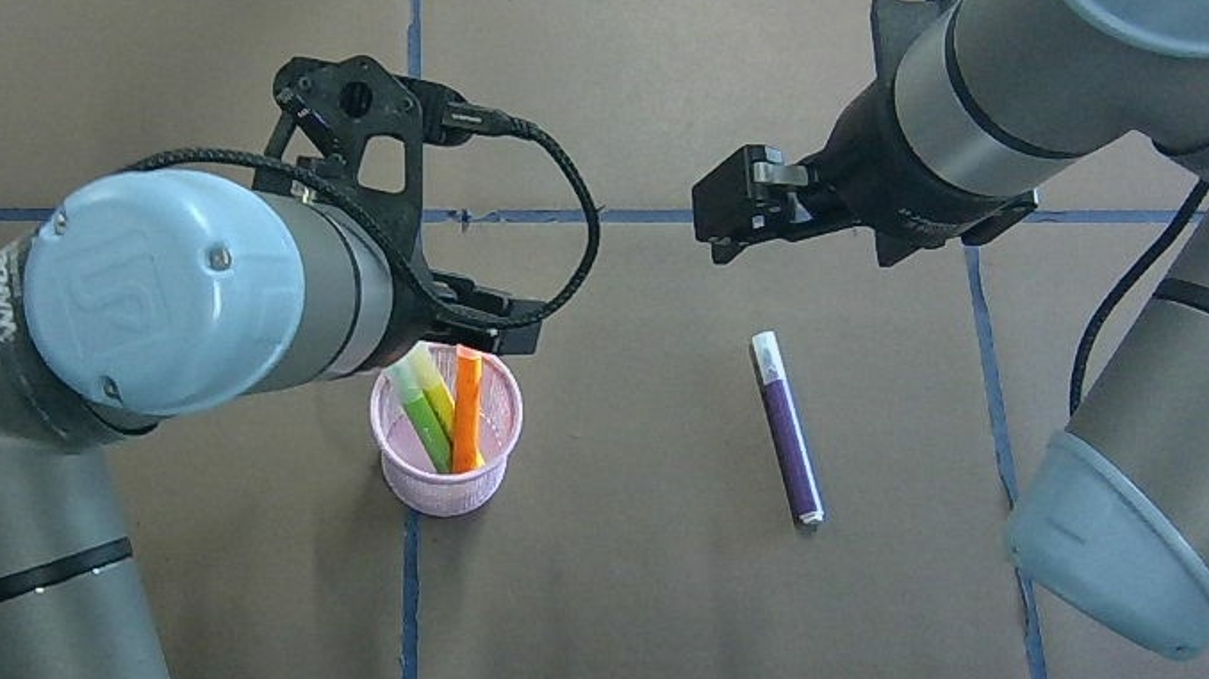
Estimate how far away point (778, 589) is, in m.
0.804
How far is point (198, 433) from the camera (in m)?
0.838
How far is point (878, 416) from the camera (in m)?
0.850
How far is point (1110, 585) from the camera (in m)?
0.403
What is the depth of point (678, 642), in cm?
79.1
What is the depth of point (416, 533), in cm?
81.7
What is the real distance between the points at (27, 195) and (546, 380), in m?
0.397
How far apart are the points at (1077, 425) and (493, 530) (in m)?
0.442
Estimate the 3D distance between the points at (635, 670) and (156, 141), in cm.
50.7
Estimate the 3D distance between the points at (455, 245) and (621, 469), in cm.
19.9
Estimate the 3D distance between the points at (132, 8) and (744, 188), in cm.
58.2
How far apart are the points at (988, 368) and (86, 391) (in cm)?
68.1
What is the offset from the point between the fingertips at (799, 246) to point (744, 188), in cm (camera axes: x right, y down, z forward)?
-5.4, -1.7, -10.4
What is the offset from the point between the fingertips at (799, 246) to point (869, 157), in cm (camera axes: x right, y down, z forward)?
-1.6, -2.2, -15.3
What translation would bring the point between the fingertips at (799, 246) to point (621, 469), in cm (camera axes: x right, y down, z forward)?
-7.1, 13.2, 16.8
